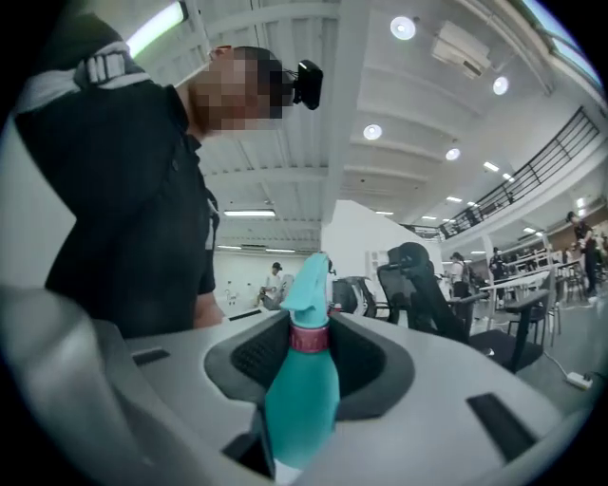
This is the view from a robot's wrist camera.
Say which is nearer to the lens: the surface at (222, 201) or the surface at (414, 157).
The surface at (222, 201).
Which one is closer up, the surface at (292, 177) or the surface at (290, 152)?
The surface at (290, 152).
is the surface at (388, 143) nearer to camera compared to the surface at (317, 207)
No.
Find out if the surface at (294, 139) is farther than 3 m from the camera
No.
